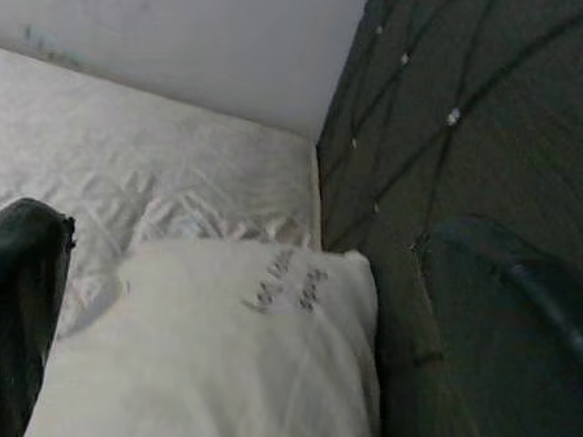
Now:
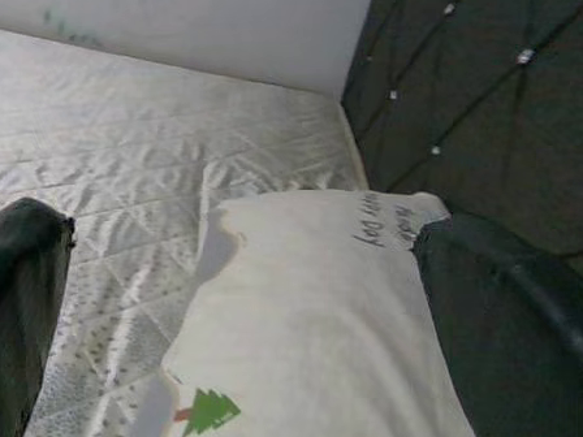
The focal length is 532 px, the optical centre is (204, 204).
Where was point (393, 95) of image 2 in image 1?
[354, 143]
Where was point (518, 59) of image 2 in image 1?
[448, 119]
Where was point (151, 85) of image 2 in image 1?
[119, 110]
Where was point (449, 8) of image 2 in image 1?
[404, 59]
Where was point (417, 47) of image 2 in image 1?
[376, 96]
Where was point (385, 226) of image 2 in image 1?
[285, 291]
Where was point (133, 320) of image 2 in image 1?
hidden
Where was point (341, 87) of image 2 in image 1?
[319, 129]
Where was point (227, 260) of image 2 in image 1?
[102, 313]
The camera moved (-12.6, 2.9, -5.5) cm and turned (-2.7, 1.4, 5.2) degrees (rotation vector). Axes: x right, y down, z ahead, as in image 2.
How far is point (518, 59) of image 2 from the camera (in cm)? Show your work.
Same point in image 1: (448, 119)
Lens distortion: small
With the camera's turn undone = (448, 119) rotated by (2.7, -1.4, -5.2) degrees = (425, 73)
Disparity in x = 425 - 518 = -93 px
Pixels from centre = 425 - 204 = 221 px
Depth = (focal length * move right - pixels from centre * move ahead) / disparity = (532 * (-12.6) - 221 * (-5.5)) / (-93) = (-6703.2 - (-1215.5)) / (-93) = -5487.7 / (-93) = 59.0 cm
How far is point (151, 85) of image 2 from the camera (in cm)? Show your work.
Same point in image 1: (119, 110)
Lens distortion: small
With the camera's turn undone = (119, 110) rotated by (2.7, -1.4, -5.2) degrees = (95, 92)
Disparity in x = 95 - 151 = -56 px
Pixels from centre = 95 - 204 = -109 px
Depth = (focal length * move right - pixels from centre * move ahead) / disparity = (532 * (-12.6) - (-109) * (-5.5)) / (-56) = (-6703.2 - 599.5) / (-56) = -7302.7 / (-56) = 130.4 cm
